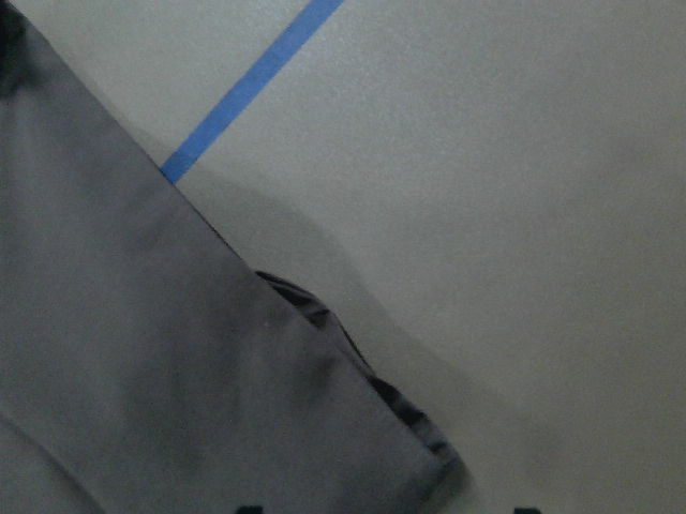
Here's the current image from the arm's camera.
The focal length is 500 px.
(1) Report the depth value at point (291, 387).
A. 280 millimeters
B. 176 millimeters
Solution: B.
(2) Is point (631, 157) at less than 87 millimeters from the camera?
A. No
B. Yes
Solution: A.
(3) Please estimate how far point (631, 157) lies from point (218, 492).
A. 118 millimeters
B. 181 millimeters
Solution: B.
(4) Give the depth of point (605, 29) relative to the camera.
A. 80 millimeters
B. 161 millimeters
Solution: B.
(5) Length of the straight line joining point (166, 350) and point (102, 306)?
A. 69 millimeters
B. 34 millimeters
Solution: B.
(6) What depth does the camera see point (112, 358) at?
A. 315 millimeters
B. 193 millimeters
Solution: B.
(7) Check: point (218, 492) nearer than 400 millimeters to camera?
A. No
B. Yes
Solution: B.
